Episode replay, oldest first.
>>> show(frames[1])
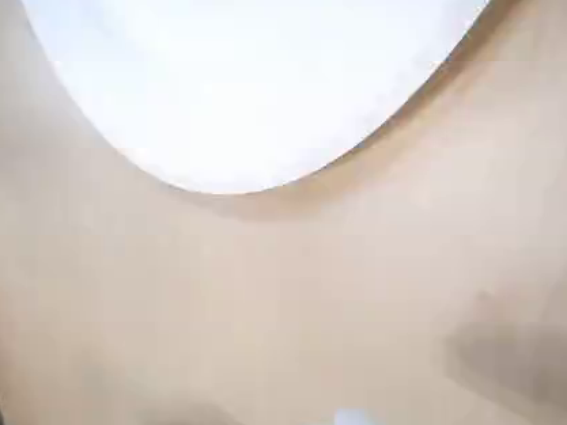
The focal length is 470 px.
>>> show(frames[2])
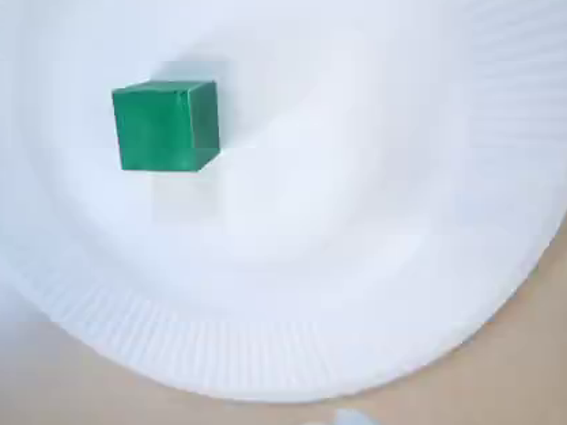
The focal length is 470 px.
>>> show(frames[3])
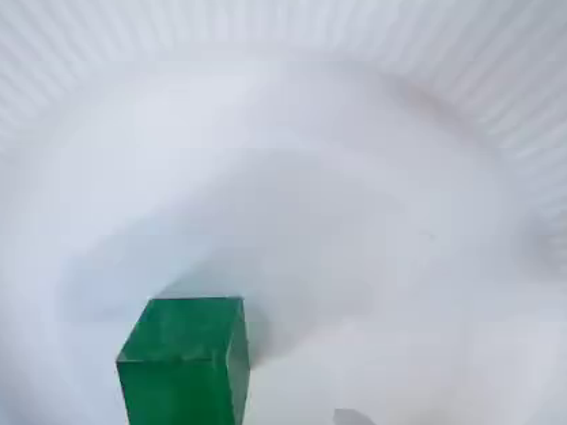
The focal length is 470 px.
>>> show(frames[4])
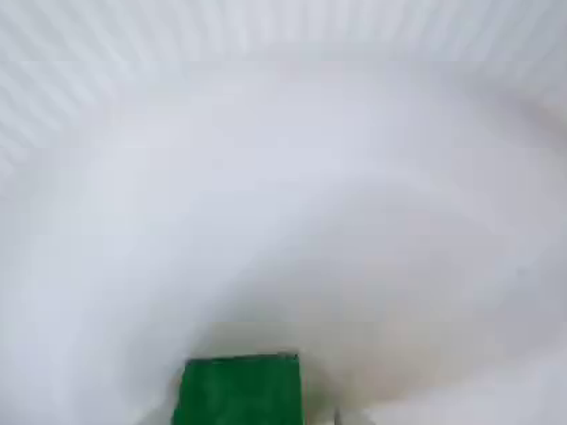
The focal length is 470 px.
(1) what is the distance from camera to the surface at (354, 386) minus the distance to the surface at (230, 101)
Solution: ~0.025 meters
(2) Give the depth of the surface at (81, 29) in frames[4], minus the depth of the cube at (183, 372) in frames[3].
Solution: -0.025 meters
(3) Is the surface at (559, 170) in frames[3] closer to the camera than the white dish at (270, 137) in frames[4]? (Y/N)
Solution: N
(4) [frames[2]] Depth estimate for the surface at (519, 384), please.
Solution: ~0.160 meters
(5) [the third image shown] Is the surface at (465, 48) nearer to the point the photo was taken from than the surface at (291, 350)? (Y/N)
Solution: Y
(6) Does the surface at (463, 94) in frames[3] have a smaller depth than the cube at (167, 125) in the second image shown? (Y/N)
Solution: Y
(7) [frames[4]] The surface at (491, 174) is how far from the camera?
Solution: ~0.085 meters
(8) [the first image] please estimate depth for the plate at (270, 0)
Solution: ~0.095 meters
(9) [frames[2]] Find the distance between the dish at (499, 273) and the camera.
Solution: ~0.141 meters
